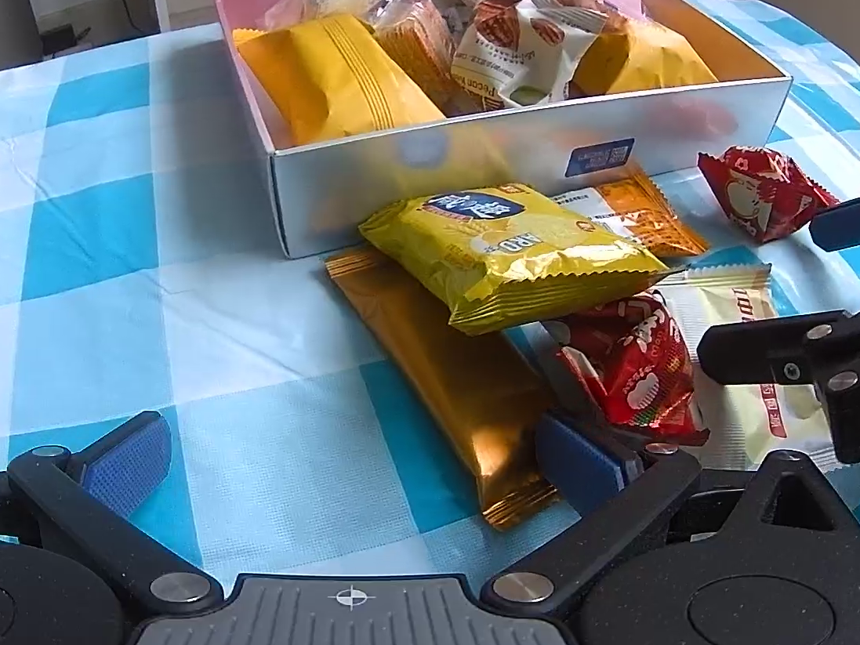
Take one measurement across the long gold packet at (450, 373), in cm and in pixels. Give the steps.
Real size: about 3.0 cm
Edges: (417, 395), (505, 338)
Size in the image = sqrt((505 - 417)^2 + (395 - 338)^2) = 105 px
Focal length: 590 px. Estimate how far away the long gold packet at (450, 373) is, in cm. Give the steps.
Depth = focal length * real size / size in the image = 590 * 3.0 / 105 = 16.9 cm
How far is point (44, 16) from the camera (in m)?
0.948
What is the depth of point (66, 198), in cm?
22.3
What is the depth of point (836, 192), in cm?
22.8
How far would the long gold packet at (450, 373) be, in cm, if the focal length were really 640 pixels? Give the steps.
Depth = focal length * real size / size in the image = 640 * 3.0 / 105 = 18.3 cm
